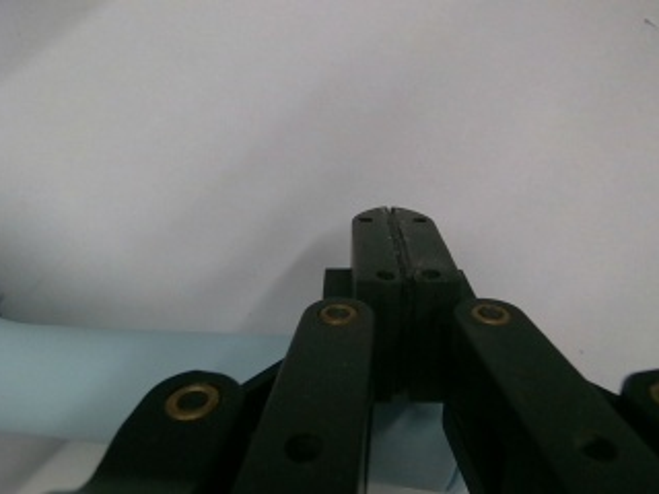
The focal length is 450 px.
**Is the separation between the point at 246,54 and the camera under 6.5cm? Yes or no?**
no

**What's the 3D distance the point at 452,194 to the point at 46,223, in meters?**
0.114m

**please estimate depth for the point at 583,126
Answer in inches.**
5.2in

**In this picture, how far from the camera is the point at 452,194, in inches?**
5.0in

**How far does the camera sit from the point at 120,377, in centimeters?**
9.3cm

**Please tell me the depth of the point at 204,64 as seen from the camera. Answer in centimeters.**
14.1cm

